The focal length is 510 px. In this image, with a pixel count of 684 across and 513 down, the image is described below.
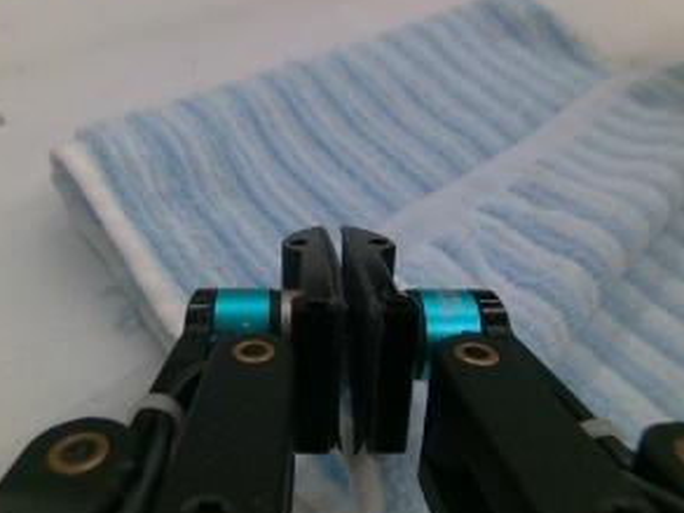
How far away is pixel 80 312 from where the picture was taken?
13.3 centimetres

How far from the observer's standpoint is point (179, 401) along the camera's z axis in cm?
6.7

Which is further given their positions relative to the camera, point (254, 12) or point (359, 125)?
point (254, 12)

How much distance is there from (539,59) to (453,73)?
5.8cm

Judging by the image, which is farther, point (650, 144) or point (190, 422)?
point (650, 144)

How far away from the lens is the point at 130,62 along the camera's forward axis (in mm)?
209

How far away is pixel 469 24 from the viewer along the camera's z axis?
0.28 m

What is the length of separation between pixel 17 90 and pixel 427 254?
0.545ft

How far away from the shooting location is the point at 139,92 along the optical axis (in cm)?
19.8

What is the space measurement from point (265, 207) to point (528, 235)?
0.292 feet

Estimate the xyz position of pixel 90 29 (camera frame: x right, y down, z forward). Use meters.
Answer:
(-0.115, -0.104, 0.218)

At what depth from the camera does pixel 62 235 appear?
0.15m

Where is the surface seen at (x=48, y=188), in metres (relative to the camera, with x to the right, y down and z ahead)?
(-0.097, -0.022, 0.157)

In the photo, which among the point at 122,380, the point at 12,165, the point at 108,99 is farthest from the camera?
the point at 108,99

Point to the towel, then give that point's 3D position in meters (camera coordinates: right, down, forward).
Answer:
[443,167], at (0.039, -0.035, 0.205)

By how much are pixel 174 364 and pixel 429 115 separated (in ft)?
0.59

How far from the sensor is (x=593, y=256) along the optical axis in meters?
0.18

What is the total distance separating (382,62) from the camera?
236 mm
